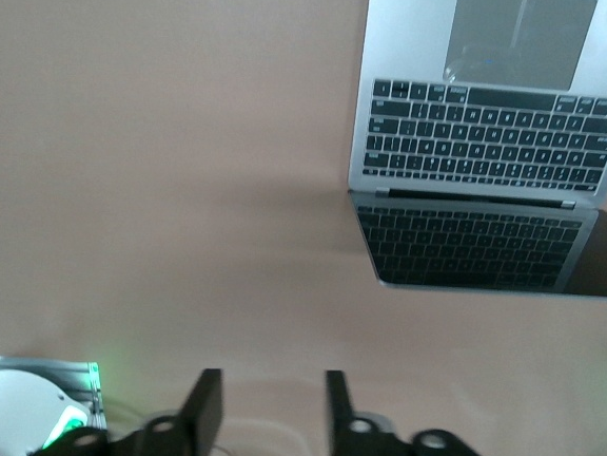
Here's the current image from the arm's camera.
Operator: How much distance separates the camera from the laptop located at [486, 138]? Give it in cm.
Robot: Depth: 44.5 centimeters.
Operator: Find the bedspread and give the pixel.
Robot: I don't see any bedspread in this image.
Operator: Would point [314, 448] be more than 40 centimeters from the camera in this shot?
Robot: Yes
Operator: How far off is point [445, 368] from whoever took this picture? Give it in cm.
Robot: Close to 56.6 centimeters.
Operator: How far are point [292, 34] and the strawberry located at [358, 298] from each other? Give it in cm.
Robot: I can't find the strawberry in this picture.
